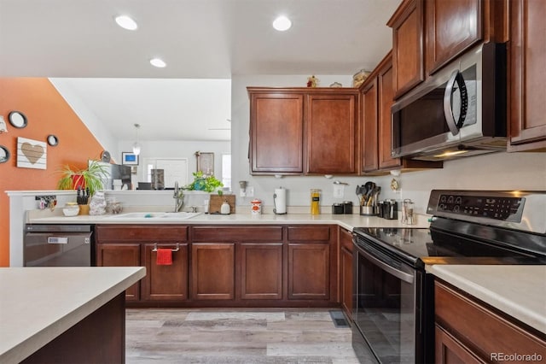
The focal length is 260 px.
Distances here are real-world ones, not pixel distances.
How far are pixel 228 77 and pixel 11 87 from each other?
3469 millimetres

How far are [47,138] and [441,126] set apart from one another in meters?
5.71

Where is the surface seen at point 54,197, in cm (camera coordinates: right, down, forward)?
(-237, 17, 277)

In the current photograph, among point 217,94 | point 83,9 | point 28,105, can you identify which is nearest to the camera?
point 83,9

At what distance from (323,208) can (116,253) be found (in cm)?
219

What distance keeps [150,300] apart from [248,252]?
1.03 metres

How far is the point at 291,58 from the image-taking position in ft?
8.77

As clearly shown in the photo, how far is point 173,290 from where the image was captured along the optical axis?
241 centimetres

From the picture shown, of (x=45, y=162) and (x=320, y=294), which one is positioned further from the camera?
(x=45, y=162)

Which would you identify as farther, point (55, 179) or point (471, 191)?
point (55, 179)

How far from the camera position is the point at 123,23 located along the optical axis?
212 centimetres

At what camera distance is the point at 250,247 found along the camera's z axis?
2.41 m

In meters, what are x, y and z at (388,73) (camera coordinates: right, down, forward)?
(0.92, -0.86, 2.03)

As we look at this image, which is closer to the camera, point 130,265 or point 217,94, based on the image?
point 130,265

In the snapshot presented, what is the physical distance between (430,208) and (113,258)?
2728mm

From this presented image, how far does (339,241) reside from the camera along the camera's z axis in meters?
2.37

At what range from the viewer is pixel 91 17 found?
206cm

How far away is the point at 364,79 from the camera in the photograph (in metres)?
2.65

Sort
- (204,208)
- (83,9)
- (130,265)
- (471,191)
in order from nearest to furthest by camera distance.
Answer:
(471,191), (83,9), (130,265), (204,208)

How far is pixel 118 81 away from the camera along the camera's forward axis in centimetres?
527

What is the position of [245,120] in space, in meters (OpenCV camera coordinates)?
(-0.33, -0.74, 3.09)

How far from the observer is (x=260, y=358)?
69.9 inches

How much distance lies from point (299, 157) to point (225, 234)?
1082mm
